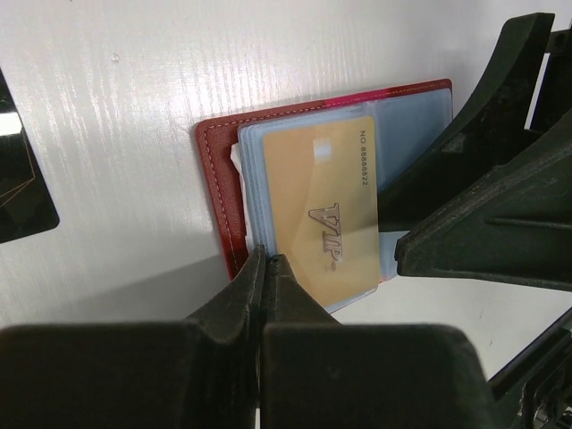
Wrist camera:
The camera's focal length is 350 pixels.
Tell me how far into the scene the surface at (508, 46) sits, measured from the camera. Reply in plain English.
Answer:
From the viewpoint of this photo, the surface at (508, 46) is 16.1 centimetres away.
i need the depth for the surface at (215, 181)
Reply in plain English.
Answer:
From the lens, the surface at (215, 181) is about 13.8 centimetres away.
the camera and the surface at (122, 189) more than 20 centimetres apart? (Y/N)
Answer:
N
How far into the scene is the surface at (137, 194), counting from the camera? Reply in plain English.
Answer:
Looking through the camera, the surface at (137, 194) is about 12.4 centimetres away.
Can you estimate how far the surface at (137, 194) is from the surface at (71, 260)? Reply in plain English.
Answer:
Taking depth into account, the surface at (71, 260) and the surface at (137, 194) are 3.0 centimetres apart.
